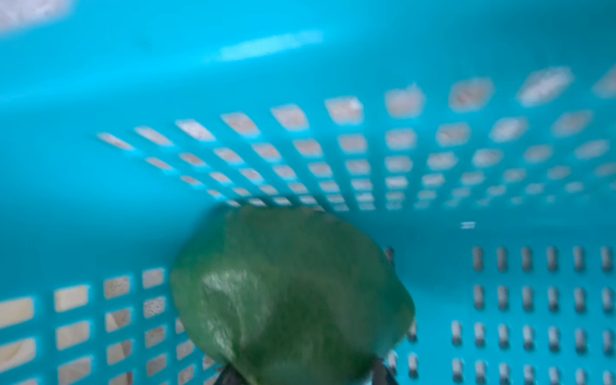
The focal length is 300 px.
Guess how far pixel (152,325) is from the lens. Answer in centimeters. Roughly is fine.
12 cm.
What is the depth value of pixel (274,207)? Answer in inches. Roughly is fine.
4 in.
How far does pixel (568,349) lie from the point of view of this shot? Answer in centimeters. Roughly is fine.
12 cm.
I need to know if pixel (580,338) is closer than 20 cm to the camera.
Yes.
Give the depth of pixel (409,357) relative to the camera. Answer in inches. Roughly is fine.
5 in.
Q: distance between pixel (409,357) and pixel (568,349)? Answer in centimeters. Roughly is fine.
6 cm.
